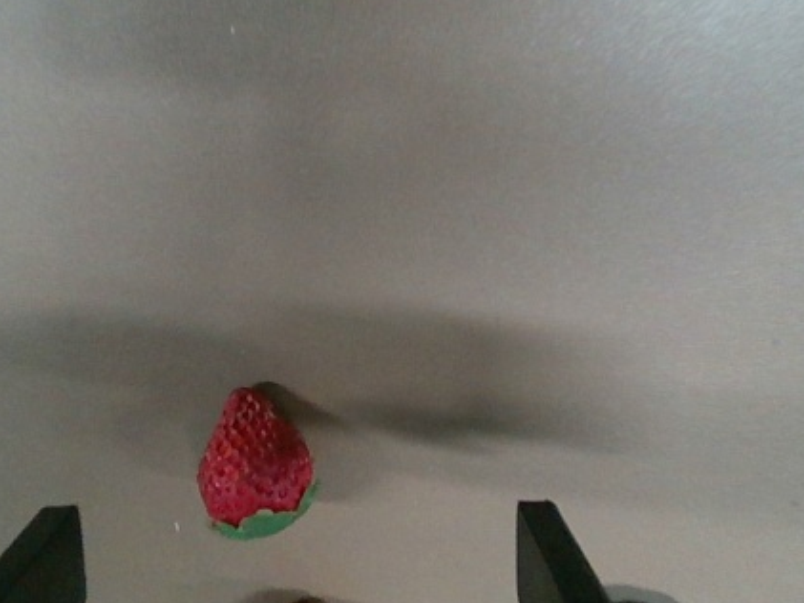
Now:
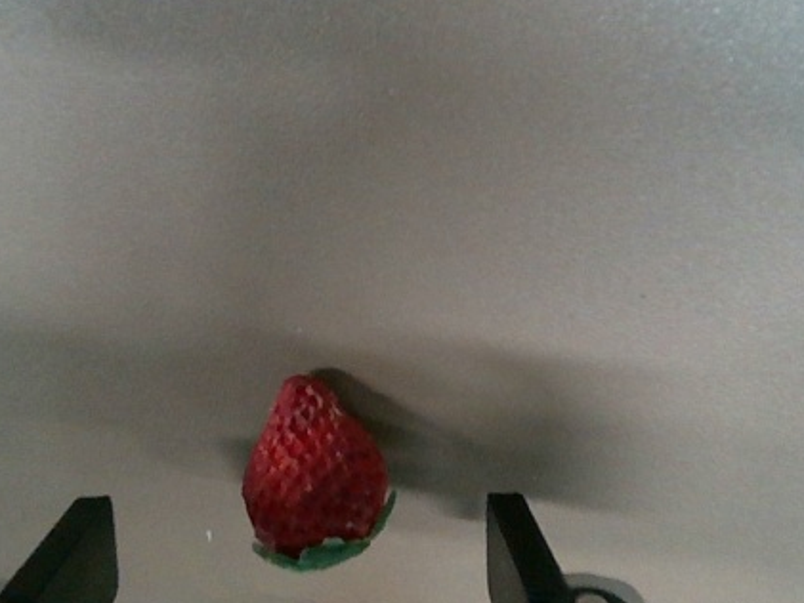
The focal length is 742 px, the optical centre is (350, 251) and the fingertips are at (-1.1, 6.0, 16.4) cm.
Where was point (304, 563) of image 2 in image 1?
[243, 531]
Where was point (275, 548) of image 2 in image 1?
[221, 519]
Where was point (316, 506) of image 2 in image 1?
[251, 486]
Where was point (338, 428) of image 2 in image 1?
[271, 427]
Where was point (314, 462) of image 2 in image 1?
[250, 452]
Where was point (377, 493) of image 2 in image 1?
[301, 474]
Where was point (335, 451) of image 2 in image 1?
[267, 444]
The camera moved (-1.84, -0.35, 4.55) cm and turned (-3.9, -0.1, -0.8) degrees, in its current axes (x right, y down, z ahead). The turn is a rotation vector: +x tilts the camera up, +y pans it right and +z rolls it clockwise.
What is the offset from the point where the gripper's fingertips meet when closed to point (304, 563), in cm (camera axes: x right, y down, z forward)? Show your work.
Match in image 1: (243, 531)
Lens distortion: small
Without the rotation = (243, 531) rotated by (3.9, 0.1, 0.8) degrees = (243, 473)
Shift in y = 473 − 563 = -90 px
Pixels from centre = 473 − 251 = 222 px
Depth = (focal length × move down − pixels from centre × move ahead) ÷ shift = (742 × (-0.35) − 222 × 4.55) ÷ (-90) = (-259.7 − 1010.1) ÷ (-90) = -1269.8 ÷ (-90) = 14.1 cm
Right of the camera = (x − centre x) × depth ÷ focal length = (304 − 350) × 14.1 ÷ 742 = -0.9 cm
Down from the camera = (y − centre y) × depth ÷ focal length = (563 − 251) × 14.1 ÷ 742 = 5.9 cm
Offset = (right, down, depth) − fingertips = (-0.9, 5.9, 14.1) − (-1.1, 6.0, 16.4) = (0.2, -0.1, -2.3) cm
Between the fingers? yes
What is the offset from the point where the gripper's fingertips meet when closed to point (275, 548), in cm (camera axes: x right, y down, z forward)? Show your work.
Match in image 1: (221, 519)
Lens distortion: small
Without the rotation = (221, 519) rotated by (3.9, 0.1, 0.8) degrees = (222, 461)
Shift in y = 461 − 548 = -87 px
Pixels from centre = 461 − 251 = 210 px
Depth = (focal length × move down − pixels from centre × move ahead) ÷ shift = (742 × (-0.35) − 210 × 4.55) ÷ (-87) = (-259.7 − 955.5) ÷ (-87) = -1215.2 ÷ (-87) = 14.0 cm
Right of the camera = (x − centre x) × depth ÷ focal length = (275 − 350) × 14.0 ÷ 742 = -1.4 cm
Down from the camera = (y − centre y) × depth ÷ focal length = (548 − 251) × 14.0 ÷ 742 = 5.6 cm
Offset = (right, down, depth) − fingertips = (-1.4, 5.6, 14.0) − (-1.1, 6.0, 16.4) = (-0.3, -0.4, -2.4) cm
Between the fingers? yes
